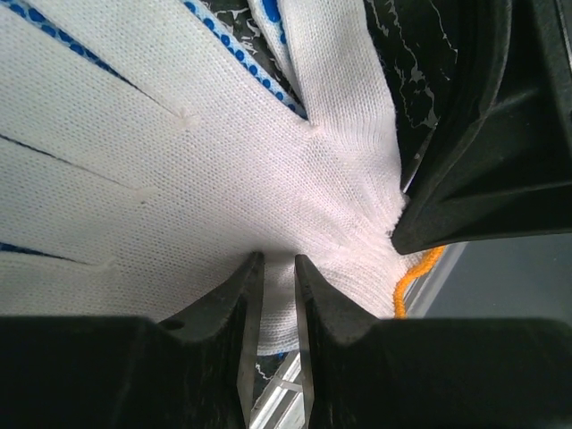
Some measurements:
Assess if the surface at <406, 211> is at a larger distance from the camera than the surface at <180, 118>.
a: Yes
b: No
a
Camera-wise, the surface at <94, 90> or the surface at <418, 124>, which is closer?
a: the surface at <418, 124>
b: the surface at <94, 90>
b
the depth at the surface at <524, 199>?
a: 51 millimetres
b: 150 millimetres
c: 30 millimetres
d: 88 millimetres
b
